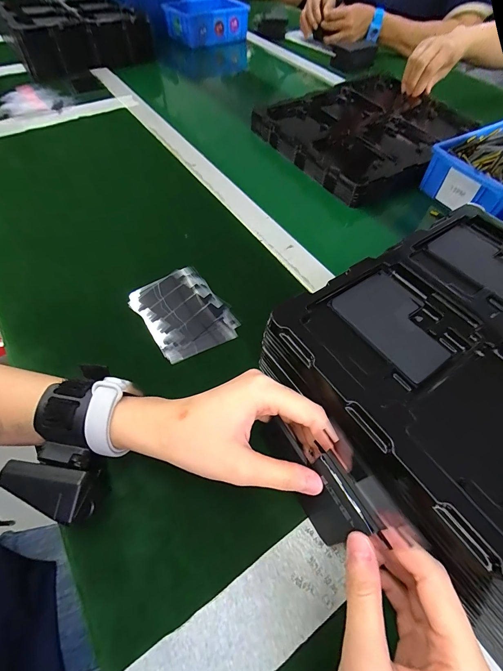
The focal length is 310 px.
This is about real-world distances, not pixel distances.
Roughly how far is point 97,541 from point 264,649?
132 millimetres

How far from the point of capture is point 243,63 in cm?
100.6

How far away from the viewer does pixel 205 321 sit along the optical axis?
0.33 m

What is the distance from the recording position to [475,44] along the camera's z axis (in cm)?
61.5

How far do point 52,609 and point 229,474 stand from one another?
28.1 cm

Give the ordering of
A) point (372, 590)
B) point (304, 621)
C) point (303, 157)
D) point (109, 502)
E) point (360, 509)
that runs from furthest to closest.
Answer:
point (303, 157) → point (109, 502) → point (304, 621) → point (360, 509) → point (372, 590)

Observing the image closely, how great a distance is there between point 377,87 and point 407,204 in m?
0.34

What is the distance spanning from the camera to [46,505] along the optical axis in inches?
7.80

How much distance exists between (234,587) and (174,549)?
48 millimetres

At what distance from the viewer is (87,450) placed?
22.0 cm

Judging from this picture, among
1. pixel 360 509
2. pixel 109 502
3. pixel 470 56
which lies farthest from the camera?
pixel 470 56

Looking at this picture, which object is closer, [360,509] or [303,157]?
[360,509]

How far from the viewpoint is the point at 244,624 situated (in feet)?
0.65

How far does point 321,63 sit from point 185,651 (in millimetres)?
1190

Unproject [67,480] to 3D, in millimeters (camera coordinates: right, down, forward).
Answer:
(-120, 95, 201)

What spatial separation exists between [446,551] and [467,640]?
0.06 m

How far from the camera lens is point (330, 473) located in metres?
0.19

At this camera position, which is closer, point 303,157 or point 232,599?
point 232,599

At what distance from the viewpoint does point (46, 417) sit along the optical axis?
0.691 ft

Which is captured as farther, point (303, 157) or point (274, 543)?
point (303, 157)

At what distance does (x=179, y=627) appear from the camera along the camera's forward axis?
0.648 feet

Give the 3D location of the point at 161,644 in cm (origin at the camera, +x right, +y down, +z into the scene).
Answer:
(-5.7, 19.4, 19.3)

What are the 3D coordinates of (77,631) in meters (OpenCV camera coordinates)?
(-0.170, 0.288, 0.299)
